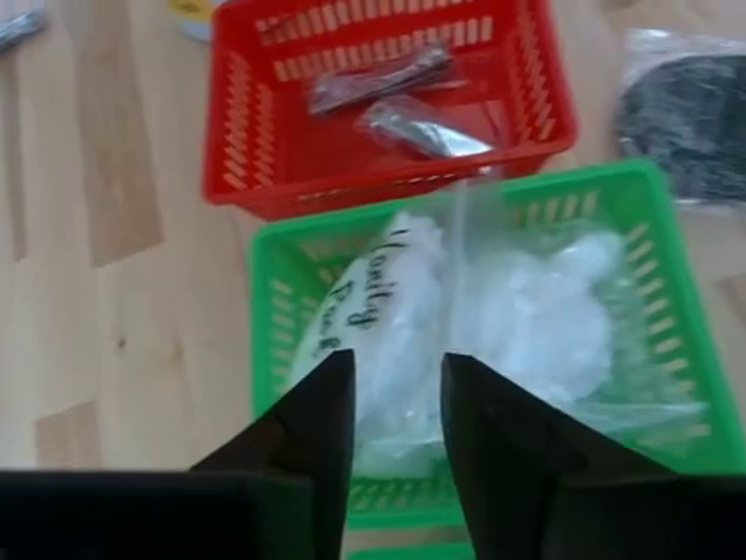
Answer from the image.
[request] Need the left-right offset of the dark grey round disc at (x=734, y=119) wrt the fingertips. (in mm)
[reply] 160 millimeters to the right
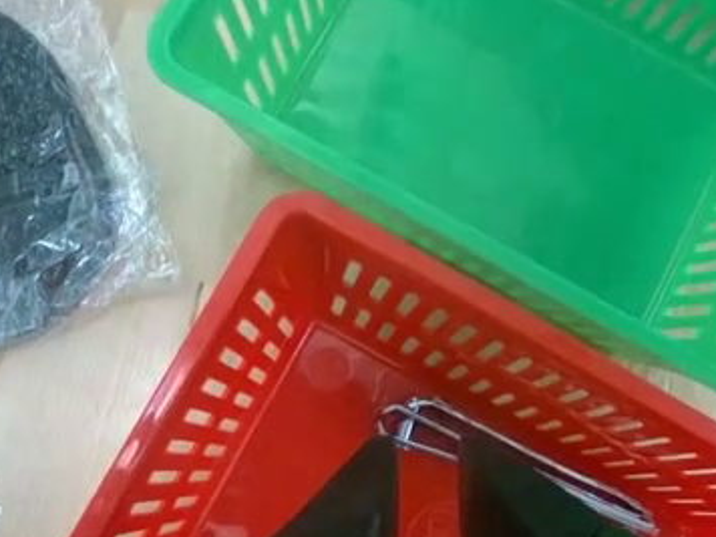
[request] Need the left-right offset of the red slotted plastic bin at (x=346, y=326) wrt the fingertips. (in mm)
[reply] 18 millimeters to the left
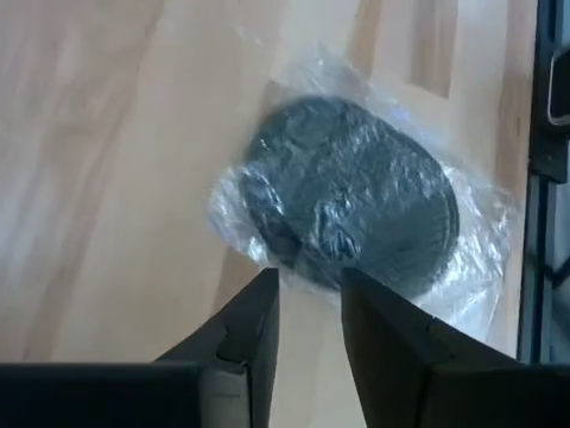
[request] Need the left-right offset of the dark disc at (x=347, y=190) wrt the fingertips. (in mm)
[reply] 16 millimeters to the right
